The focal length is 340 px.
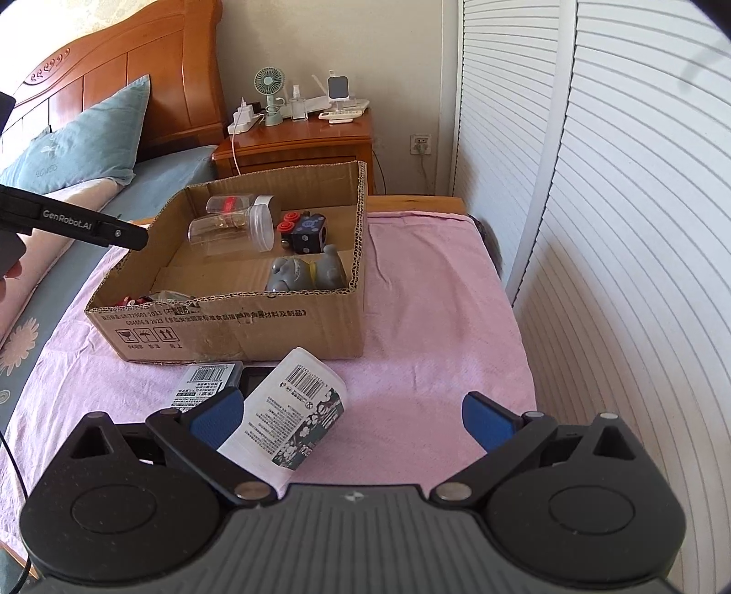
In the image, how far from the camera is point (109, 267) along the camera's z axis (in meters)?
0.410

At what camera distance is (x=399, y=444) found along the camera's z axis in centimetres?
22.6

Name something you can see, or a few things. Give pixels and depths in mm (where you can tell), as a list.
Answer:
- cardboard box [238, 327]: 243 mm
- small labelled case [206, 386]
- white bottle [295, 416]: 177 mm

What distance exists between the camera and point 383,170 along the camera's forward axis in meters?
1.304

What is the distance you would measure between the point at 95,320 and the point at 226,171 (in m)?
0.800

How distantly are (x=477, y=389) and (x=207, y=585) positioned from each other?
0.801 ft

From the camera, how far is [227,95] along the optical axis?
1015 millimetres

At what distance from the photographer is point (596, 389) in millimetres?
377

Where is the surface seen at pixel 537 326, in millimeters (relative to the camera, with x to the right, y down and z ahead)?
(350, 24, 580)

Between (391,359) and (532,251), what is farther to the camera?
(532,251)

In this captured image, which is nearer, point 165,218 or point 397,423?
point 397,423

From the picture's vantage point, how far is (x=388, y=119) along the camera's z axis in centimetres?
114.7

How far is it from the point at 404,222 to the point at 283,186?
0.532 feet

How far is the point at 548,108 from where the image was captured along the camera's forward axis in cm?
46.5

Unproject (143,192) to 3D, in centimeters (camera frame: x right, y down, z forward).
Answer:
(-59.2, -34.3, 78.2)

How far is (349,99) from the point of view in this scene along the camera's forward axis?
0.909 metres

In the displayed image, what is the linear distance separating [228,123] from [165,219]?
0.868 m

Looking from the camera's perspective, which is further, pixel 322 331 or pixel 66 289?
pixel 66 289
